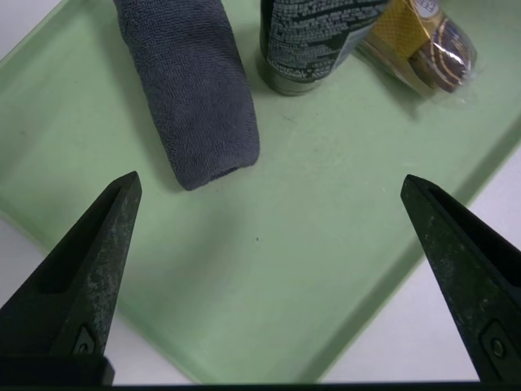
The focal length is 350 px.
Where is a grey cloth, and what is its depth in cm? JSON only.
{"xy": [177, 33], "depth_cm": 17.4}
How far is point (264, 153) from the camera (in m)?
0.224
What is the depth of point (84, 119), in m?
0.215
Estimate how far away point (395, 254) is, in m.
0.231
